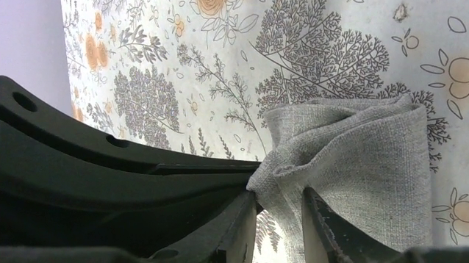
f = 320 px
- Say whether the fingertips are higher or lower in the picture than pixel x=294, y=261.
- higher
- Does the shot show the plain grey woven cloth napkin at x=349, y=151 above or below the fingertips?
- above
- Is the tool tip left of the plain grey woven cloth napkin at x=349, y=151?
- yes
